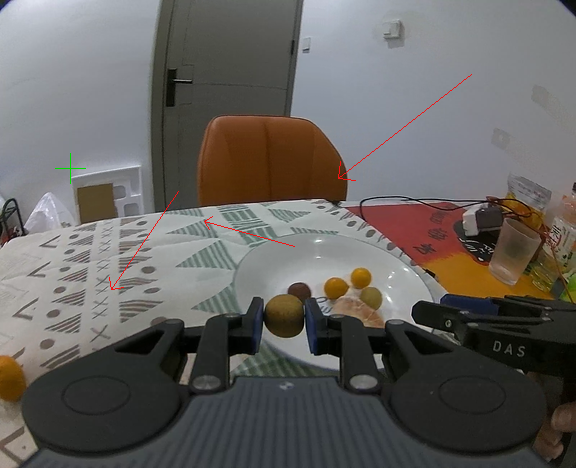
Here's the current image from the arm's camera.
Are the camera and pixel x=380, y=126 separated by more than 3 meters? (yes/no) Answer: No
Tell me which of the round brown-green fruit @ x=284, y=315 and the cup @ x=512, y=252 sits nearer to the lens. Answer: The round brown-green fruit
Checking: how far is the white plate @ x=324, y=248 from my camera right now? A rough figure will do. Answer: Approximately 0.33 meters
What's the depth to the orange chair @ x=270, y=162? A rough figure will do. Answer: Approximately 0.78 meters
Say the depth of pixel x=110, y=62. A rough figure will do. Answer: Approximately 1.00 meters
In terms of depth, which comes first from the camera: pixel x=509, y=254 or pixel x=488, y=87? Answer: Pixel x=509, y=254
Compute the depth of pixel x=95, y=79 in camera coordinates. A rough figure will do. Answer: Approximately 1.01 meters
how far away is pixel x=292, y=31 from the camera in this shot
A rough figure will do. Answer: Approximately 1.36 meters
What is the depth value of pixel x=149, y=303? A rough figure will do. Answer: Approximately 0.25 meters
